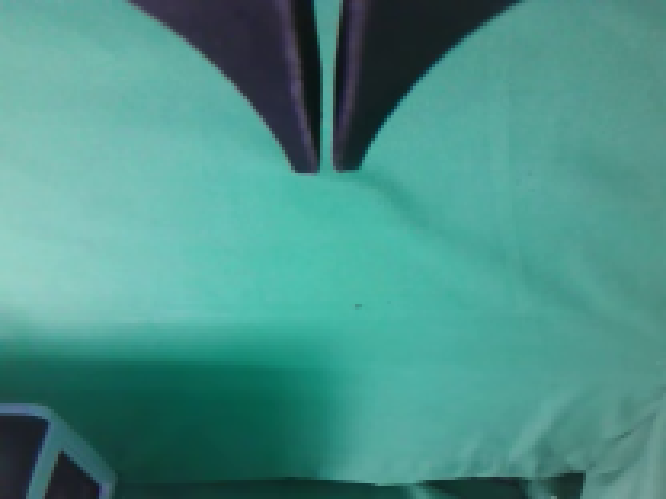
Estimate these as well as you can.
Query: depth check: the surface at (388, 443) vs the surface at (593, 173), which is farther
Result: The surface at (388, 443).
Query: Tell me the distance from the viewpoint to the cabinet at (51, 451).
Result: 0.480 metres.
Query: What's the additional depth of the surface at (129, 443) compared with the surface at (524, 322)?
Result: 0.216 metres.
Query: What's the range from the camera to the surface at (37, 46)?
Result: 0.220 metres.
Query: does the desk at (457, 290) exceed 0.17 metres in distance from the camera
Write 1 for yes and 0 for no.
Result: 1
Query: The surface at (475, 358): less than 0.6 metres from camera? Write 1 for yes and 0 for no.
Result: 1
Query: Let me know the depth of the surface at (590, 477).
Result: 0.598 metres.
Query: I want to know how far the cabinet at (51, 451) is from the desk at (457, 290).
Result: 0.400 metres.
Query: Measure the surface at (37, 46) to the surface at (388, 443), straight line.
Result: 0.518 metres.
